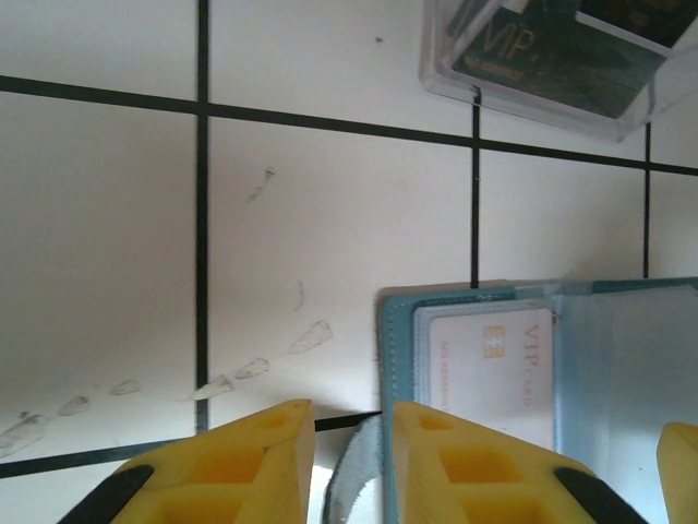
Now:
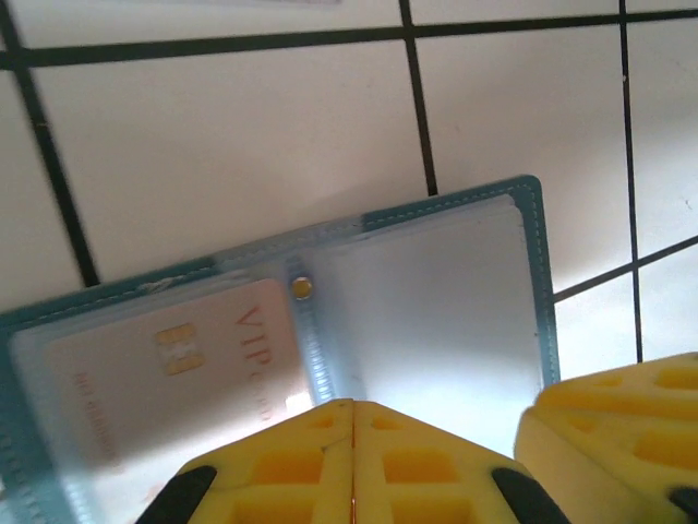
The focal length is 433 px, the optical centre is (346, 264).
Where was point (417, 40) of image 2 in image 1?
[651, 173]
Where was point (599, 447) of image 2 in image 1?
out of view
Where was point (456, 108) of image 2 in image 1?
[663, 222]
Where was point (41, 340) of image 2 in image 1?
[429, 314]
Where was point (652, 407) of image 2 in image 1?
out of view
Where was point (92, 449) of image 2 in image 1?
[436, 394]
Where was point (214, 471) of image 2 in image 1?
on the gripper
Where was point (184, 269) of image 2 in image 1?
[500, 290]
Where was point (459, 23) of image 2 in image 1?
[677, 166]
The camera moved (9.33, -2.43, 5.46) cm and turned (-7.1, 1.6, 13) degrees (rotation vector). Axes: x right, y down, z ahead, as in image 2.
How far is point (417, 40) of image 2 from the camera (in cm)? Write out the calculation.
Match in image 1: (651, 173)
Lens distortion: small
Corrected for the turn = (651, 173) rotated by (7.1, -1.6, -13) degrees = (611, 50)
Shift in x = 611 - 417 = 194 px
Pixels from centre = 611 - 346 = 265 px
Depth = (focal length * move right - pixels from centre * move ahead) / shift = (433 * 9.33 - 265 * 5.46) / 194 = (4039.89 - 1446.9) / 194 = 2592.99 / 194 = 13.4 cm
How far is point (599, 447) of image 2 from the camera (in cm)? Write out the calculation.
Match in image 1: out of view, so can't triangulate
Estimated depth: about 7.0 cm
